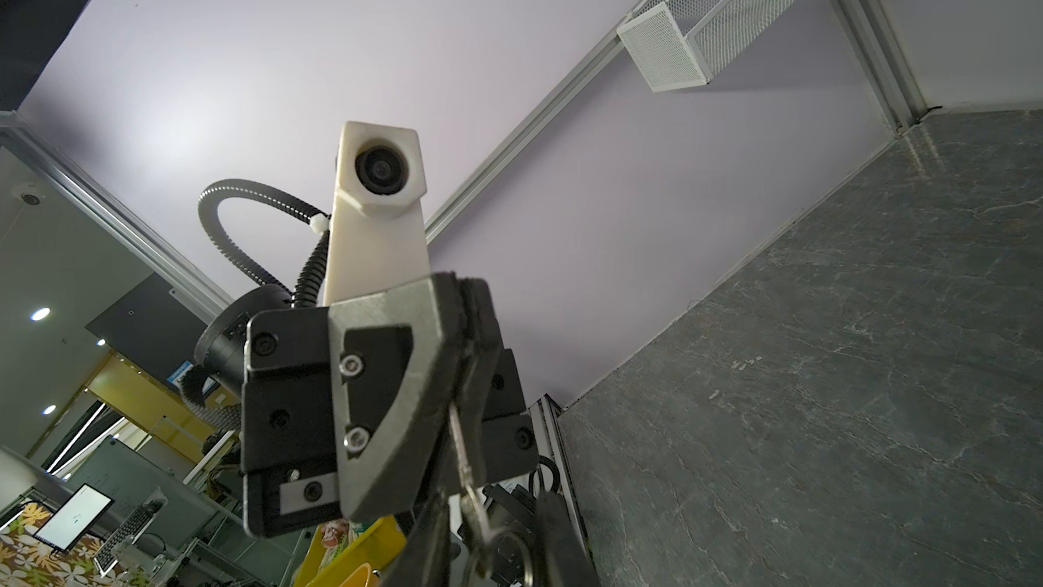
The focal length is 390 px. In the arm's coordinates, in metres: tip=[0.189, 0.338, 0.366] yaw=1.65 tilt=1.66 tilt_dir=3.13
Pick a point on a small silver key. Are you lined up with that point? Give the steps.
Small silver key: pixel (462, 449)
Going straight down, the gripper lands at: (486, 514)
Offset right in the image ≈ 0.008 m (measured parallel to the ground, though from here the point appears left of the landing spot)
Offset up in the image ≈ 0.000 m
Image right, in the arm's axes = (cos(yaw), sin(yaw)) = (cos(1.65), sin(1.65)) = (-0.079, 0.997)
Image up, in the arm's axes = (-sin(yaw), cos(yaw)) = (-0.997, -0.079)
Move = offset right · image right + offset up · image up = 0.008 · (-0.079, 0.997) + 0.000 · (-0.997, -0.079) = (-0.001, 0.008) m
New position = tip + move = (0.189, 0.338) + (-0.001, 0.008) = (0.188, 0.346) m
Distance to move = √((-0.001)² + 0.008²) = 0.008 m
Lined up (within 0.02 m)? 0.008 < 0.02, so yes
